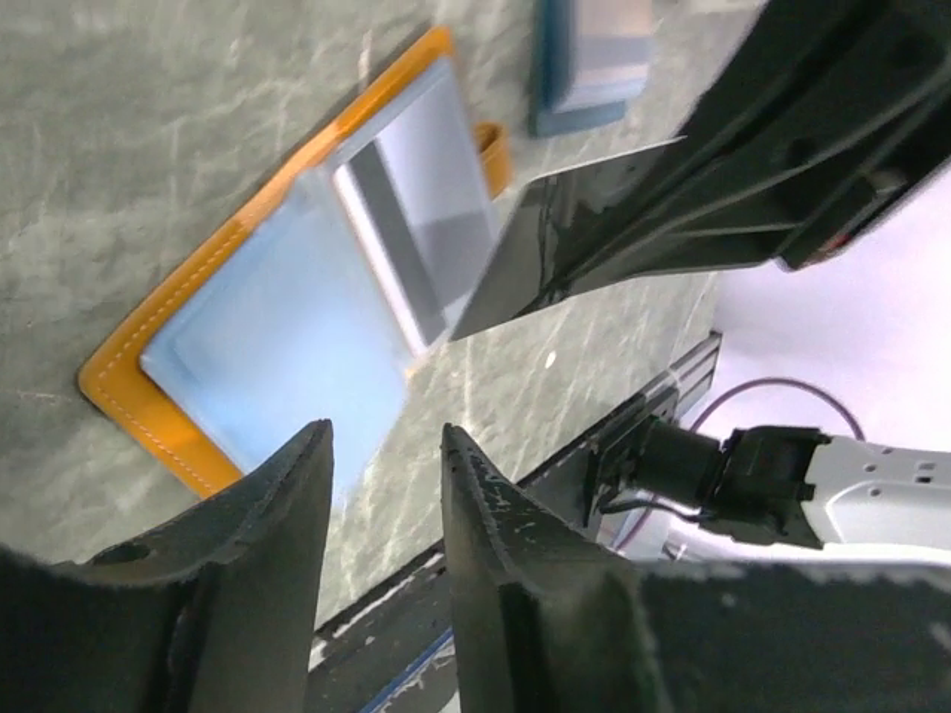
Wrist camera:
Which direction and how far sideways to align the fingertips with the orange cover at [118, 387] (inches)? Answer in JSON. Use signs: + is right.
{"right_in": -2.6}

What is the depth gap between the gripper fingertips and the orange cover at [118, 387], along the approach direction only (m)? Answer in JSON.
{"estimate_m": 0.011}

